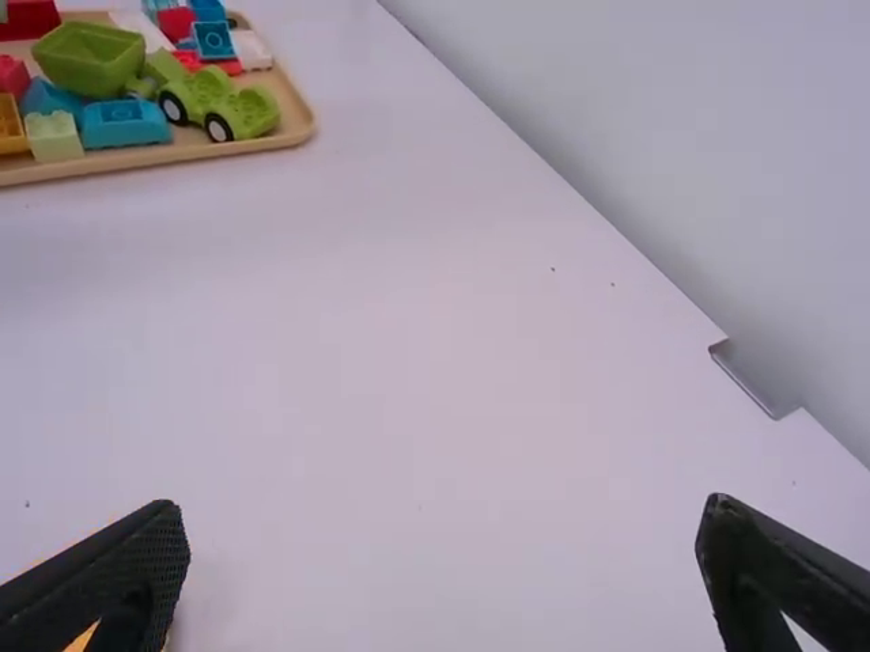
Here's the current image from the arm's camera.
Where along the depth axis is the green car seen at (x=204, y=98), counting from the camera?
1: 733 mm 2: 265 mm 3: 441 mm
Answer: 3: 441 mm
From the image, estimate how long the green car seen at (x=204, y=98) really is.
1: 55 mm 2: 90 mm
Answer: 2: 90 mm
